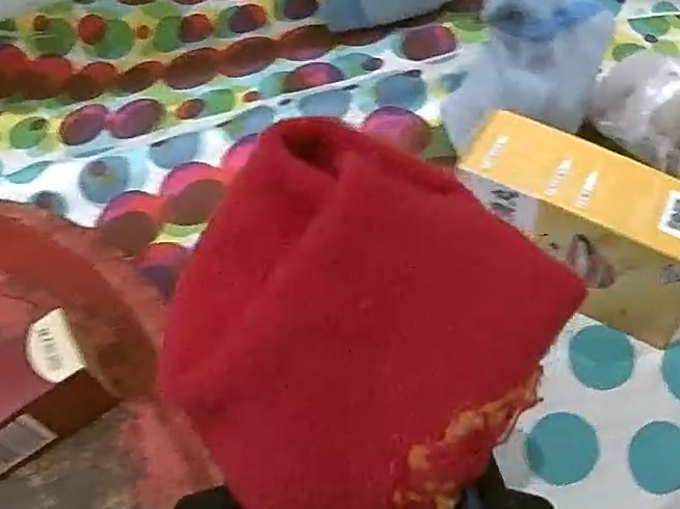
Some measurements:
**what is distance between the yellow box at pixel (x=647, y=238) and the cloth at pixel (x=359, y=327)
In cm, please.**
~12.4 cm

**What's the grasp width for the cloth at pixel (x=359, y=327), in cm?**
~5.3 cm

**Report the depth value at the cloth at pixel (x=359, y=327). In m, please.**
~0.080 m

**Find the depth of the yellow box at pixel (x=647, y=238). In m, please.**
~0.171 m

